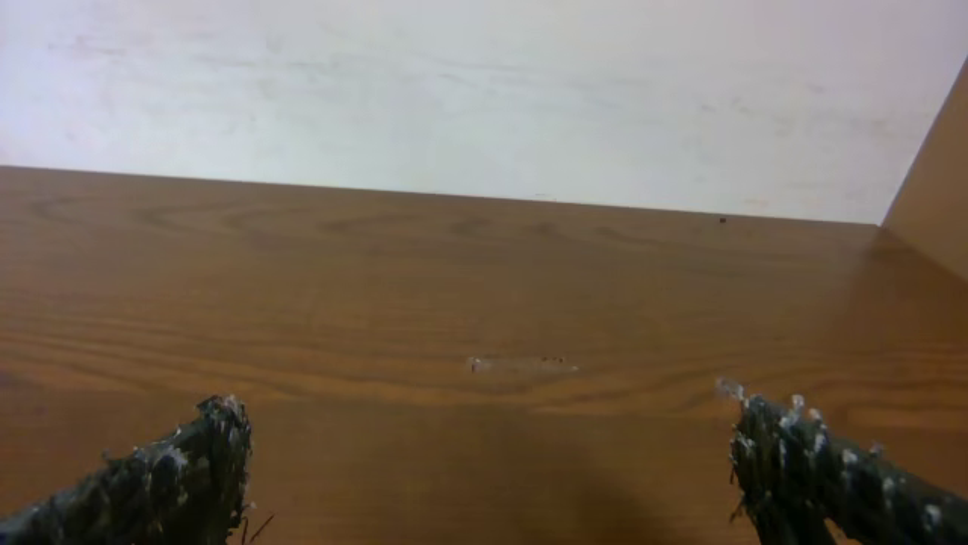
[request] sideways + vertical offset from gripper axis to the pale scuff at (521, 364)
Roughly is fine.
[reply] 1 in right, 6 in down
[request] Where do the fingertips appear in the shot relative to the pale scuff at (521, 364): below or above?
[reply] below
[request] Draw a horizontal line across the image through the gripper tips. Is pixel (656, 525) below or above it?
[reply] below
